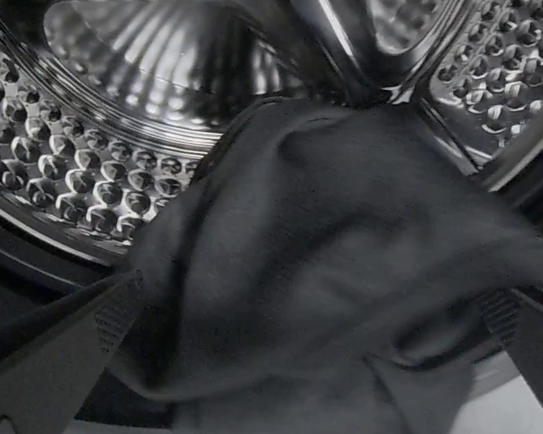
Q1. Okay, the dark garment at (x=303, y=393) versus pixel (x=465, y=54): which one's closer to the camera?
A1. the dark garment at (x=303, y=393)

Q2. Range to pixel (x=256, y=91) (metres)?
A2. around 0.345 metres

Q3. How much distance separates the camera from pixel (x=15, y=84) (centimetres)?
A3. around 26.4 centimetres

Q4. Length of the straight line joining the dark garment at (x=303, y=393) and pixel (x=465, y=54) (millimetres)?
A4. around 342 millimetres

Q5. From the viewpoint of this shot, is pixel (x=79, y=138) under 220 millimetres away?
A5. no

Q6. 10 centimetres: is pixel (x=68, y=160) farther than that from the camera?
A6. yes

